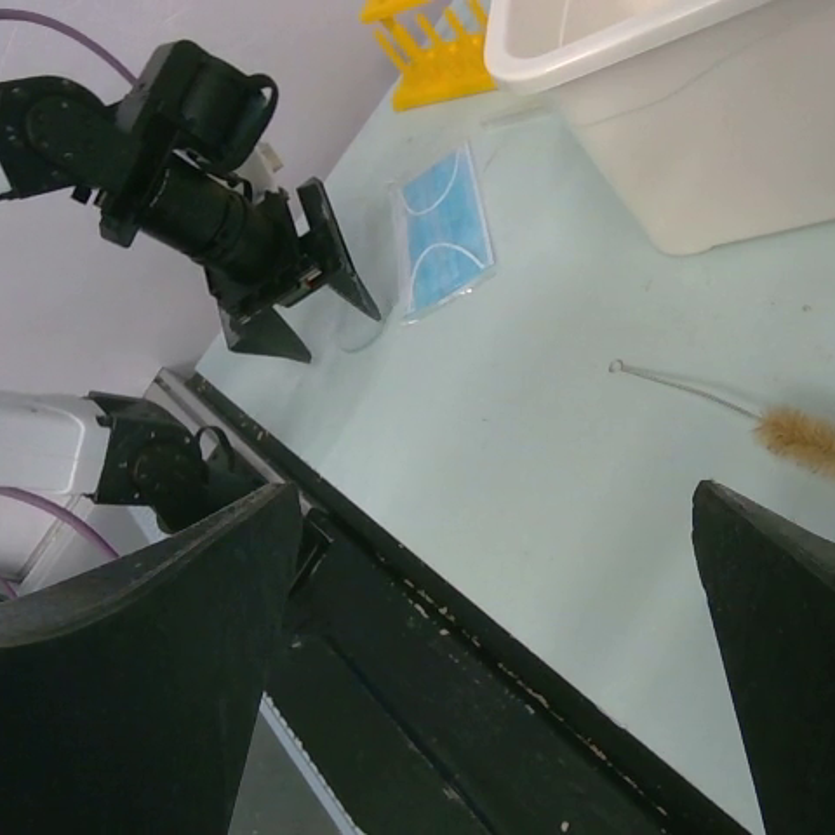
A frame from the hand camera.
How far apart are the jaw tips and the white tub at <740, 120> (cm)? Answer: 27.5 centimeters
